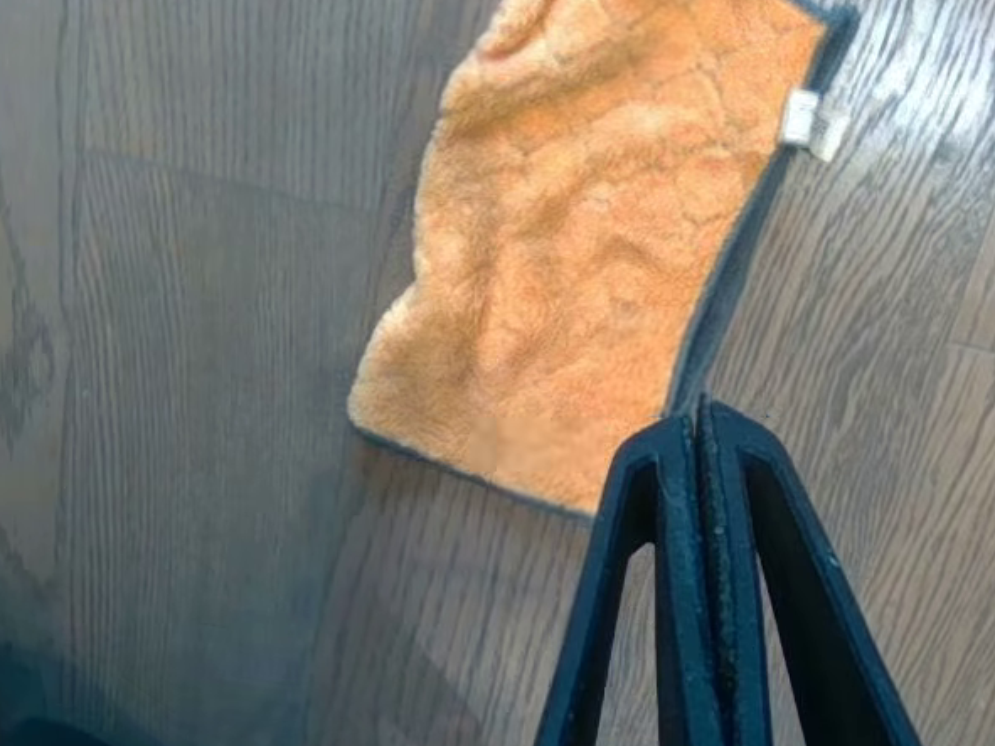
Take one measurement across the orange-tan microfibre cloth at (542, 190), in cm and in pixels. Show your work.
Real span ≈ 14.1 cm
Edge pixels: (429, 143), (742, 275)
Span in pixels = √((742 - 429)² + (275 - 143)²) = 340 px
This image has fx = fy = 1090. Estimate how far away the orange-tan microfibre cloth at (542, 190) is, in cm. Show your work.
Depth = focal length · real span / span in pixels = 1090 · 14.1 / 340 = 45.2 cm
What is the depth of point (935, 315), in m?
0.469
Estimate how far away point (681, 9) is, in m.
0.418
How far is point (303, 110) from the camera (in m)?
0.448
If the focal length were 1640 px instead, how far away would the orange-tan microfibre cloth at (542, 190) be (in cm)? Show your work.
Depth = focal length · real span / span in pixels = 1640 · 14.1 / 340 = 68.0 cm
